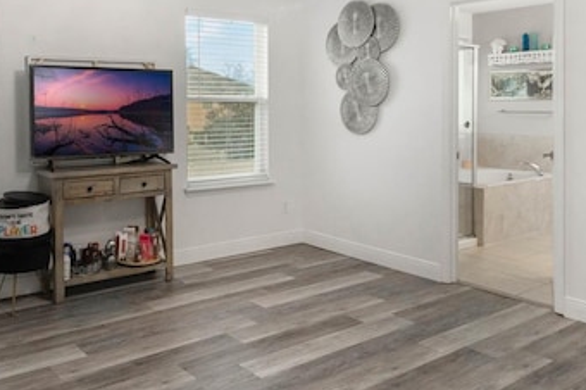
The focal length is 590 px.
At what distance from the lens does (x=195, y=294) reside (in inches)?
169

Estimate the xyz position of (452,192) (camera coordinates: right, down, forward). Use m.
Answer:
(1.18, -0.04, 4.73)

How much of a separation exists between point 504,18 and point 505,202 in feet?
7.67

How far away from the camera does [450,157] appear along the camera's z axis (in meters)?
4.69

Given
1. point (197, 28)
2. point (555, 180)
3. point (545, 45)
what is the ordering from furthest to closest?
point (545, 45) → point (197, 28) → point (555, 180)

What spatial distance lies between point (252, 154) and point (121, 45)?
5.36ft

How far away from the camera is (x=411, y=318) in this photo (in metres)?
3.99

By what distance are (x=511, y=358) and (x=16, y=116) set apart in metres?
3.40

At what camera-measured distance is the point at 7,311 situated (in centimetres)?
378

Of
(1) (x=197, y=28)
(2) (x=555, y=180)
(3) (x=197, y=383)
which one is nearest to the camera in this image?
(3) (x=197, y=383)

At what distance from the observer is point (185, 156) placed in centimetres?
496

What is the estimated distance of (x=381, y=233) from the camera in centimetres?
522

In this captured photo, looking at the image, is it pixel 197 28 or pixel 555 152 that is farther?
pixel 197 28

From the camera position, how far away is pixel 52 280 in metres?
4.00

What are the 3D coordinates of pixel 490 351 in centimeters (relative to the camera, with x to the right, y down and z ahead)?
(105, 83, 354)

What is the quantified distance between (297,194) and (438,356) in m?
2.67

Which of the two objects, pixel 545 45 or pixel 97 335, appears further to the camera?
pixel 545 45

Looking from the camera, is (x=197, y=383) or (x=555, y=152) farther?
(x=555, y=152)

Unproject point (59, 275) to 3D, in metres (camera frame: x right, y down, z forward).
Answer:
(-1.59, 0.55, 3.95)

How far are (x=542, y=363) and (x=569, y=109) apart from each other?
157cm

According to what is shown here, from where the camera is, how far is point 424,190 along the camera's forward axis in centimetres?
486

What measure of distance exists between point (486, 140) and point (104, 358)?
563 centimetres

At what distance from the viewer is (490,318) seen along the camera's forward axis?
406 centimetres
